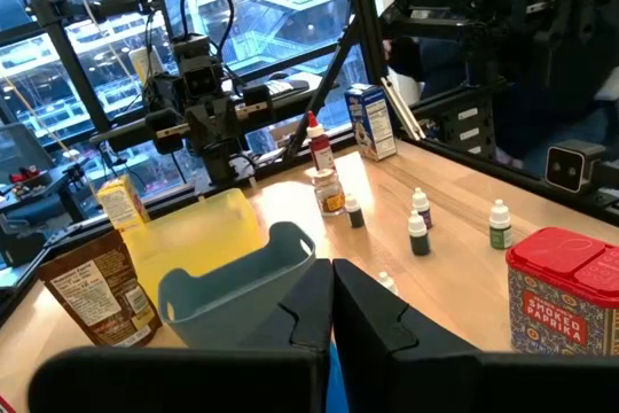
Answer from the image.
**Question:** Pulling the red carton located at x=582, y=281 toward the side edge of the photo it's closest to: right or left?
**Answer:** right

**Question:** From the viewpoint of someone looking back toward the camera, is the red carton located at x=582, y=281 on their left or right?
**Answer:** left

